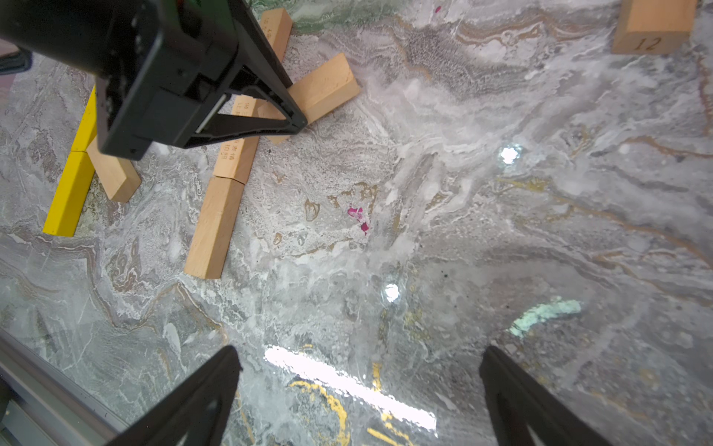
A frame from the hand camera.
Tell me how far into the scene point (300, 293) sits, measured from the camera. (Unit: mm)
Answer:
177
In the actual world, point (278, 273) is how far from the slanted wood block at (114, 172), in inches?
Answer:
8.7
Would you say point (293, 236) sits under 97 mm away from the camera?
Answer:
Nope.
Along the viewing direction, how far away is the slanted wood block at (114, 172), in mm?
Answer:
258
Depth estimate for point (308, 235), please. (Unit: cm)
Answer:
18.4
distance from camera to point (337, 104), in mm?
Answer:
186
